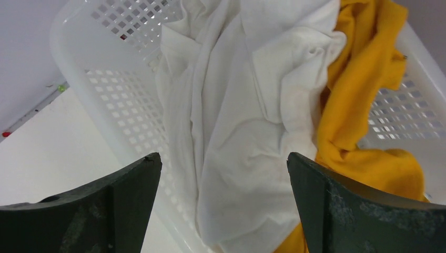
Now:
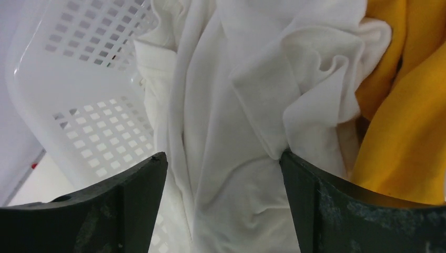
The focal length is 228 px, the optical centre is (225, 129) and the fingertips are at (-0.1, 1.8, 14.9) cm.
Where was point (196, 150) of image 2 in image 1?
[212, 108]
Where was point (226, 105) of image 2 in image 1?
[241, 77]
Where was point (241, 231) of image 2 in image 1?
[240, 167]
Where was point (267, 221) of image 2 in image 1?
[259, 162]
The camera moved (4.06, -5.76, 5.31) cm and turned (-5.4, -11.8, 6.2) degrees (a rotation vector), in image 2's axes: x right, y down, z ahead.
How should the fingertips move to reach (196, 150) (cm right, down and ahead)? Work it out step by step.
In image 1: (212, 108)
Lens distortion: small
Corrected for the turn = (212, 108) rotated by (5.4, 11.8, -6.2) degrees = (256, 85)
Shift in y = 85 - 150 = -65 px
Pixels from centre = 85 - 129 = -44 px
Depth = (focal length * move down - pixels from centre * move ahead) / shift = (228 * (-5.76) - (-44) * 5.31) / (-65) = (-1313.28 - (-233.64)) / (-65) = -1079.64 / (-65) = 16.6 cm
Right of the camera = (x - centre x) * depth / focal length = (196 - 225) * 16.6 / 228 = -2.1 cm
Down from the camera = (y - centre y) * depth / focal length = (150 - 129) * 16.6 / 228 = 1.5 cm
Offset = (right, down, depth) - fingertips = (-2.1, 1.5, 16.6) - (-0.1, 1.8, 14.9) = (-2.0, -0.3, 1.7) cm
Between the fingers? maybe
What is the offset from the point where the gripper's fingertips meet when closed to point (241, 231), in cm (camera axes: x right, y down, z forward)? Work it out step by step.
In image 1: (240, 167)
Lens distortion: small
Corrected for the turn = (240, 167) rotated by (5.4, 11.8, -6.2) degrees = (291, 142)
Shift in y = 142 - 231 = -89 px
Pixels from centre = 142 - 129 = 13 px
Depth = (focal length * move down - pixels from centre * move ahead) / shift = (228 * (-5.76) - 13 * 5.31) / (-89) = (-1313.28 - 69.03) / (-89) = -1382.31 / (-89) = 15.5 cm
Right of the camera = (x - centre x) * depth / focal length = (241 - 225) * 15.5 / 228 = 1.1 cm
Down from the camera = (y - centre y) * depth / focal length = (231 - 129) * 15.5 / 228 = 6.9 cm
Offset = (right, down, depth) - fingertips = (1.1, 6.9, 15.5) - (-0.1, 1.8, 14.9) = (1.2, 5.1, 0.6) cm
Between the fingers? no
